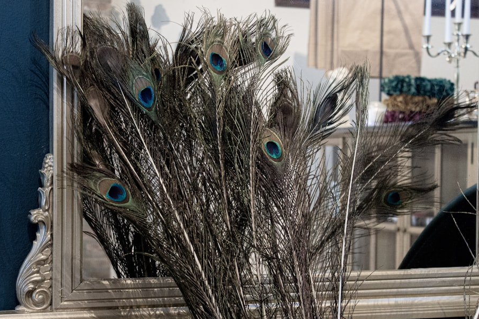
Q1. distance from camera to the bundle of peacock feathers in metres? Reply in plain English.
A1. From where the picture was taken, the bundle of peacock feathers is about 1.25 m away.

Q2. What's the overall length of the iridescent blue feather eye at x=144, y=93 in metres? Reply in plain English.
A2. Tip to tip, the iridescent blue feather eye at x=144, y=93 measures about 0.05 m.

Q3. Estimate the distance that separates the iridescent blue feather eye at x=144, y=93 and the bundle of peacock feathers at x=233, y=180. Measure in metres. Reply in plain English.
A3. The actual distance between the iridescent blue feather eye at x=144, y=93 and the bundle of peacock feathers at x=233, y=180 is close to 0.19 m.

